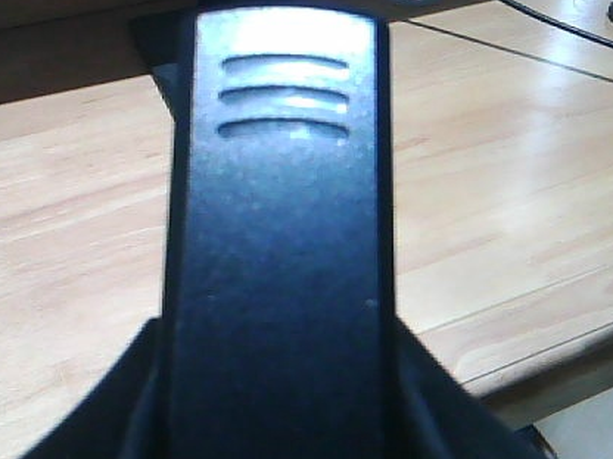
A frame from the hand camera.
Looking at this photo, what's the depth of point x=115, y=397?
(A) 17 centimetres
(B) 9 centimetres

B

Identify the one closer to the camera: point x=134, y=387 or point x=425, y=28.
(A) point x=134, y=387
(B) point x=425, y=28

A

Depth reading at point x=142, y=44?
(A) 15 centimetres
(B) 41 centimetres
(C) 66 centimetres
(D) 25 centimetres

C

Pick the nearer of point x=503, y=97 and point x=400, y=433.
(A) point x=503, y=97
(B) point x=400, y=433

B

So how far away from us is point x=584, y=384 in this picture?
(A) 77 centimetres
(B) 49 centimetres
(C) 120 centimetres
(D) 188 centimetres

B

